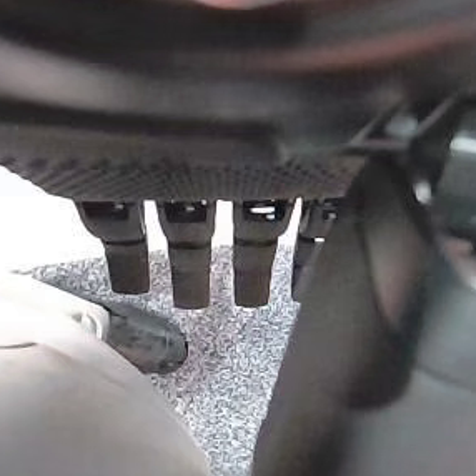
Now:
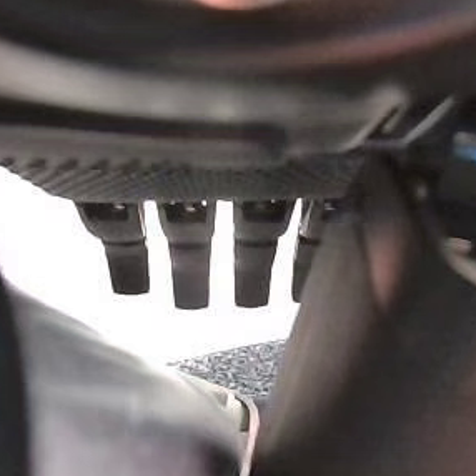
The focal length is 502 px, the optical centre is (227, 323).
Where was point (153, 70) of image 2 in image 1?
on the gripper
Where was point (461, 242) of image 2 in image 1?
on the gripper
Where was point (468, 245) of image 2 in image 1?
on the gripper
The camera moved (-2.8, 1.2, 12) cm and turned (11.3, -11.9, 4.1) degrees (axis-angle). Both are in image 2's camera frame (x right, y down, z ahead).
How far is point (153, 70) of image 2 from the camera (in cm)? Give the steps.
In image 1: it moves with the camera, so can't triangulate
Depth by eye ≈ 5.4 cm
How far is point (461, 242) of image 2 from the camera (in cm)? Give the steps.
In image 1: it moves with the camera, so can't triangulate
Depth by eye ≈ 5.9 cm
